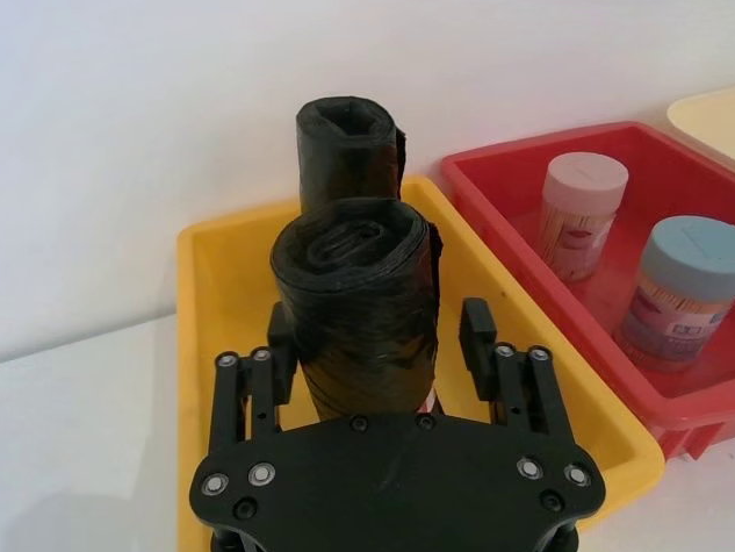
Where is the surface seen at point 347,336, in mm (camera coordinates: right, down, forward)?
(-6, 19, 143)

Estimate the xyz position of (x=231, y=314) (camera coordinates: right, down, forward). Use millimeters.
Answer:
(-96, 27, 324)

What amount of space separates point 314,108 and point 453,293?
159mm

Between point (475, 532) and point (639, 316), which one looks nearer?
point (475, 532)

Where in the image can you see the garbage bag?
(351, 246)

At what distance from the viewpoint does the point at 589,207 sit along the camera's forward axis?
305 mm

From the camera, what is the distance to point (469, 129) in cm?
35.3

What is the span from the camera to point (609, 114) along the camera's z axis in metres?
0.406

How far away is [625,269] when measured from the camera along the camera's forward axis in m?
0.357

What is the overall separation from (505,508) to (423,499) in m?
0.017

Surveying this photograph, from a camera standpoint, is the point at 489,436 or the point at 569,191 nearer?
the point at 489,436

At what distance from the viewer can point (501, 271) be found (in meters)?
0.259

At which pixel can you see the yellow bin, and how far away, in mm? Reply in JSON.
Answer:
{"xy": [207, 300], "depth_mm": 287}

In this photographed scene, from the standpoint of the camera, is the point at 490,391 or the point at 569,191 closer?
the point at 490,391

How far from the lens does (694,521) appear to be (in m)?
0.223

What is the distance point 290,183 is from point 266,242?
4.5cm

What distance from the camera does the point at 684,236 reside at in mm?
248

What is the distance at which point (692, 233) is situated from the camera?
0.250 metres
